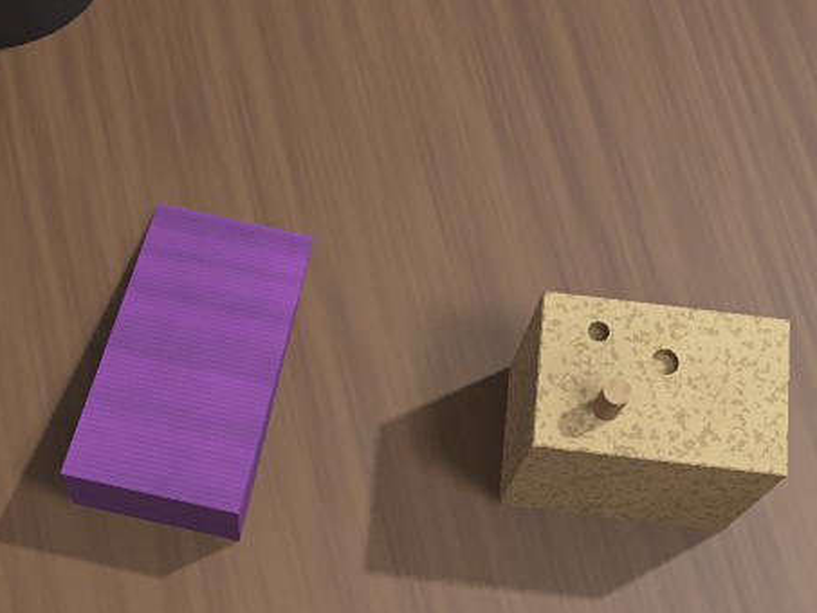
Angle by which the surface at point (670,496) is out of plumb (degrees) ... 0
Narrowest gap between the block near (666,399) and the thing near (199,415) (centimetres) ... 6.6
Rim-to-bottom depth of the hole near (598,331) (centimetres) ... 0.5
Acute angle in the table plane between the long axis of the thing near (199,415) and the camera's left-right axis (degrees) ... 78
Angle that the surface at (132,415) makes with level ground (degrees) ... 19
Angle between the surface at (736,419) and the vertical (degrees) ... 90
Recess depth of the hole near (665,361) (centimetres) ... 0.4
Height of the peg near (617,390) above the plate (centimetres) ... 1.4
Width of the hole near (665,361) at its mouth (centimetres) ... 0.7
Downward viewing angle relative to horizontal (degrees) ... 68
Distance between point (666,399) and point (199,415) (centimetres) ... 12.8
